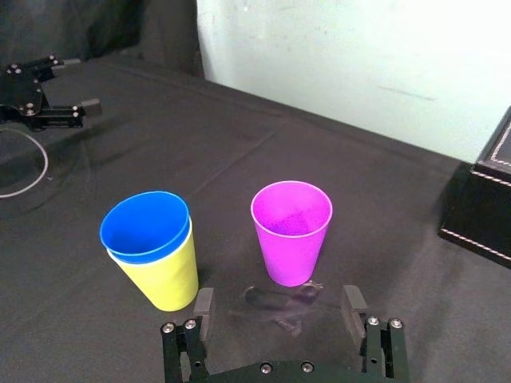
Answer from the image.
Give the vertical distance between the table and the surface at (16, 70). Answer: 5 inches
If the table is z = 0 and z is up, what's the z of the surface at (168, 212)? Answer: 3 inches
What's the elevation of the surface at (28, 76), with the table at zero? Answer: 5 inches
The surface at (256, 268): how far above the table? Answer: 0 inches
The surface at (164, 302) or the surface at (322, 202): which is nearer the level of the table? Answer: the surface at (164, 302)
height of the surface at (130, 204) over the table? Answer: 4 inches
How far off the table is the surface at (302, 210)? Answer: 2 inches
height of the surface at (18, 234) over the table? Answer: 0 inches
